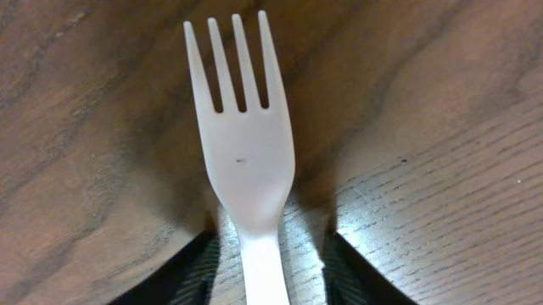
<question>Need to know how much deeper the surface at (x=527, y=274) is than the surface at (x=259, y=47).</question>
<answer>Close to 2.8 centimeters.</answer>
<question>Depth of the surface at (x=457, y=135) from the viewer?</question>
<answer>7.9 centimeters.</answer>
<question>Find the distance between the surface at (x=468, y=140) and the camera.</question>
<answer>Maybe 7.9 centimeters.</answer>
